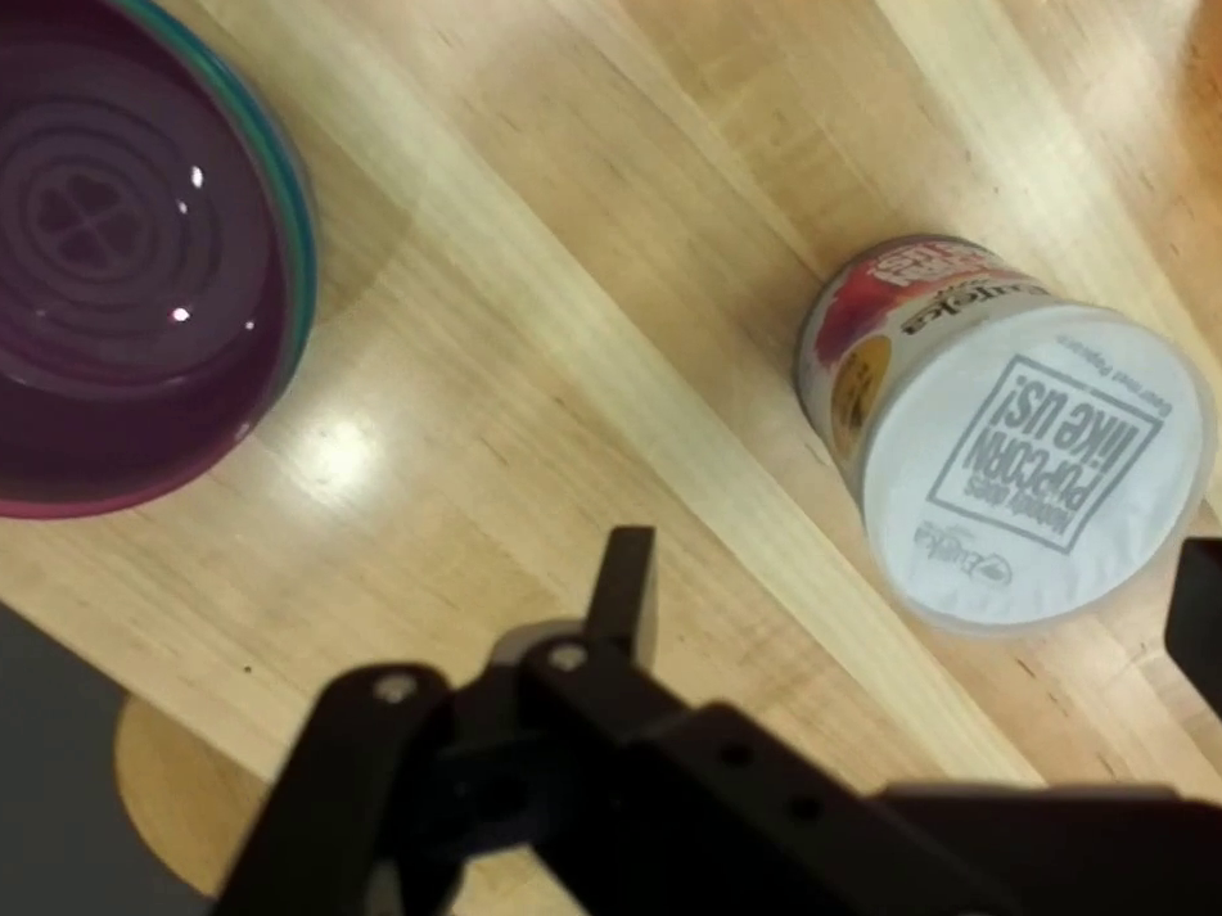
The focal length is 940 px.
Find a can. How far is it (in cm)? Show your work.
Pixel: (1014, 415)
Edges: (908, 605), (1058, 296)
Size in pixels = sqrt((1058 - 908)**2 + (605 - 296)**2) = 343 px
True size ~ 7.4 cm
Distance = focal length * true size / size in pixels = 940 * 7.4 / 343 = 20.3 cm
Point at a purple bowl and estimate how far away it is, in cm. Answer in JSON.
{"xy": [106, 299], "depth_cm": 23.5}
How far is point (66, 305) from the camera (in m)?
0.235
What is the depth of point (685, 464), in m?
0.293
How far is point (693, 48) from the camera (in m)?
0.247
